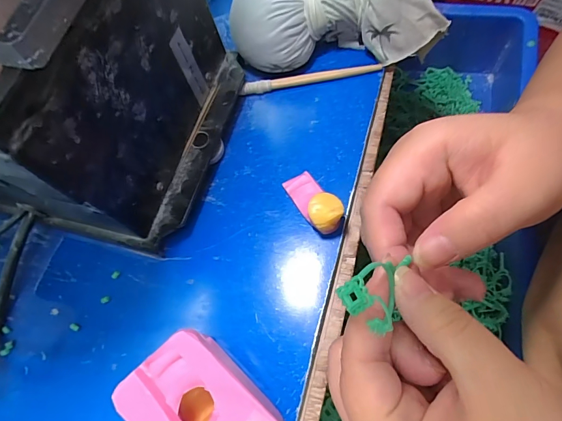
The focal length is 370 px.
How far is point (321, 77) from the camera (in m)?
0.260
